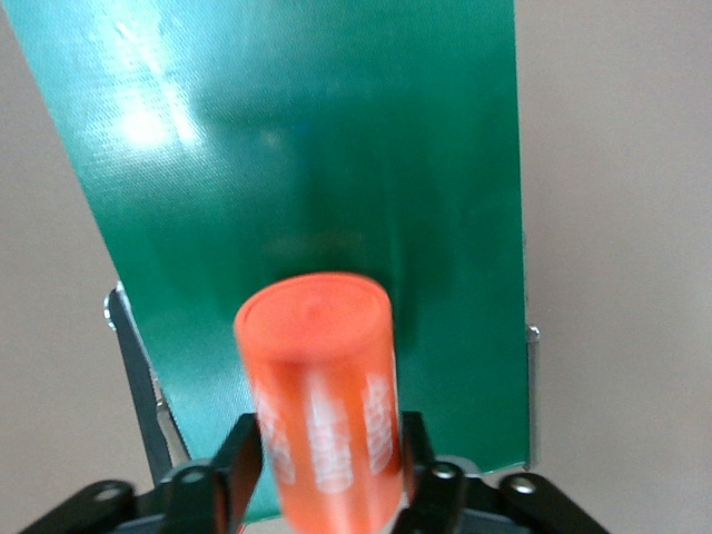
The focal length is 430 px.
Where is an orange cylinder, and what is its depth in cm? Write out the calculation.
Location: (315, 333)
Edge pixels: (256, 408), (396, 399)
Size in the image = √((396 − 256)² + (408 − 399)²) = 140 px
Real size ≈ 4.4 cm
Depth = focal length × real size ÷ size in the image = 430 × 4.4 ÷ 140 = 13.5 cm
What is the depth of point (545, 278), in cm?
24.5
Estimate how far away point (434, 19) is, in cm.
13.0
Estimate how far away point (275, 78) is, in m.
0.134
